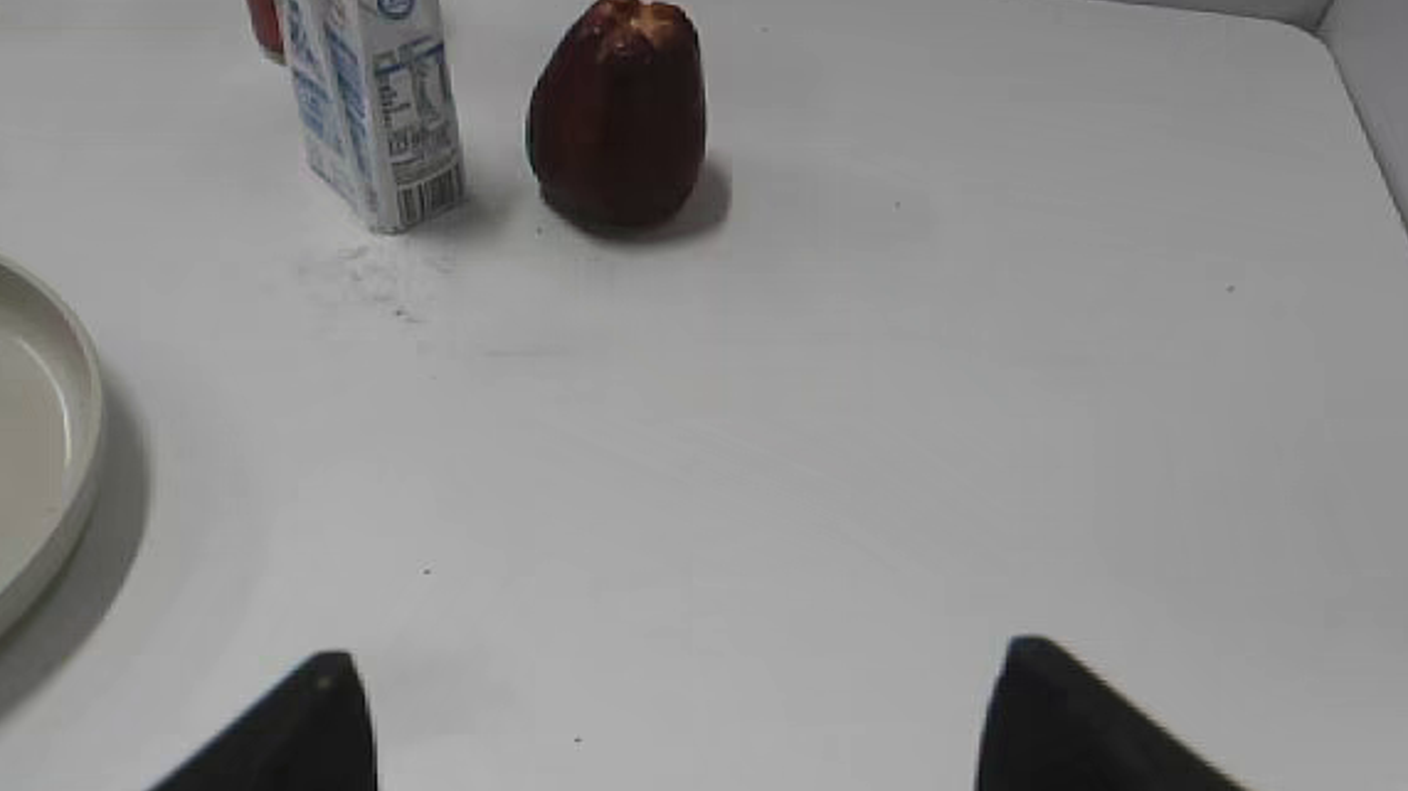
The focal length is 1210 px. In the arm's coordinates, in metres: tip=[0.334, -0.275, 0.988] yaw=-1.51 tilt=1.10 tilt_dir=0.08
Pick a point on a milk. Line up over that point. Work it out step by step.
Milk: pixel (376, 82)
Spot straight below the gripper: below the image
Error right in the image ≈ -0.111 m
Error up in the image ≈ 0.347 m
Image right, in the arm's axes = (cos(yaw), sin(yaw)) = (cos(-1.51), sin(-1.51)) = (0.061, -0.998)
Image up, in the arm's axes = (-sin(yaw), cos(yaw)) = (0.998, 0.061)
Move = error right × image right + error up × image up = -0.111 × (0.061, -0.998) + 0.347 × (0.998, 0.061) = (0.340, 0.132) m
New position = tip + move = (0.334, -0.275) + (0.340, 0.132) = (0.674, -0.143) m
Distance to move = √(0.340² + 0.132²) = 0.365 m
Already lined up (within 0.02 m)? 0.365 ≥ 0.02, so no
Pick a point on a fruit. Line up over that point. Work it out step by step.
Fruit: pixel (615, 112)
Spot straight below the gripper: below the image
Error right in the image ≈ -0.024 m
Error up in the image ≈ 0.346 m
Image right, in the arm's axes = (cos(yaw), sin(yaw)) = (cos(-1.51), sin(-1.51)) = (0.061, -0.998)
Image up, in the arm's axes = (-sin(yaw), cos(yaw)) = (0.998, 0.061)
Move = error right × image right + error up × image up = -0.024 × (0.061, -0.998) + 0.346 × (0.998, 0.061) = (0.344, 0.045) m
New position = tip + move = (0.334, -0.275) + (0.344, 0.045) = (0.678, -0.230) m
Distance to move = √(0.344² + 0.045²) = 0.347 m
Already lined up (within 0.02 m)? 0.347 ≥ 0.02, so no
